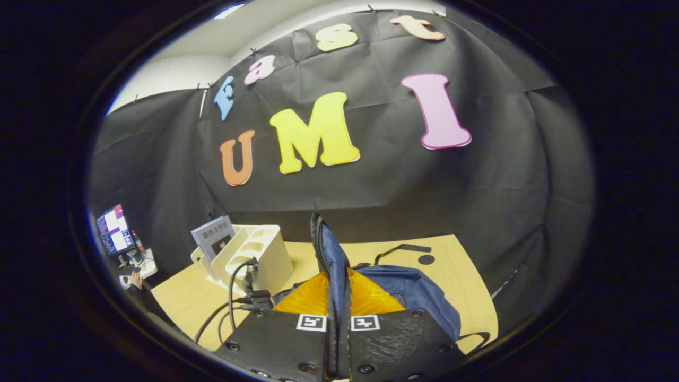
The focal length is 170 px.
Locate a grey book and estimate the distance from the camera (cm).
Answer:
[215,236], 47.4 cm

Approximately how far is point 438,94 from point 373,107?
228 millimetres

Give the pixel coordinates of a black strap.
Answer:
[400, 246]

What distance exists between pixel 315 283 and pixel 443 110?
561 mm

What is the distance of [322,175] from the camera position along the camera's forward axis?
0.615 metres

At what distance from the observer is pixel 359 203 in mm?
590

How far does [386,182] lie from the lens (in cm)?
53.2

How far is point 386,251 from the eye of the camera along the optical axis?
58.1 centimetres

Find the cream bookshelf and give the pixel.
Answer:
[254, 255]

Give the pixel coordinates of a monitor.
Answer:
(114, 230)

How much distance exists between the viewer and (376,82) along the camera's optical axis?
17.40 inches

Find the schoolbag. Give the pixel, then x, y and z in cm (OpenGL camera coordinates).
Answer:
(419,292), at (18.4, -21.4, -31.3)

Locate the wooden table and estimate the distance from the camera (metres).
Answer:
(461,276), 0.347 metres

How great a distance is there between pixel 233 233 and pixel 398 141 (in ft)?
2.193

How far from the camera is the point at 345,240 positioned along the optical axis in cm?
68.4

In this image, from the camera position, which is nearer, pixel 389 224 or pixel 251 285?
pixel 251 285

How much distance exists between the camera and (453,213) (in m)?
0.494

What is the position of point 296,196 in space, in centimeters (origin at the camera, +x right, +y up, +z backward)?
(-16.1, 5.1, -68.4)

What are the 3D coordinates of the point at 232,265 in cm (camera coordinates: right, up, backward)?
(-29.6, -18.7, -40.1)

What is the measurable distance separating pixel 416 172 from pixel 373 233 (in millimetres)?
296

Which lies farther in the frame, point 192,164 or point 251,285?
point 192,164

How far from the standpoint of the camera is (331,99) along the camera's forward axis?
51.9cm
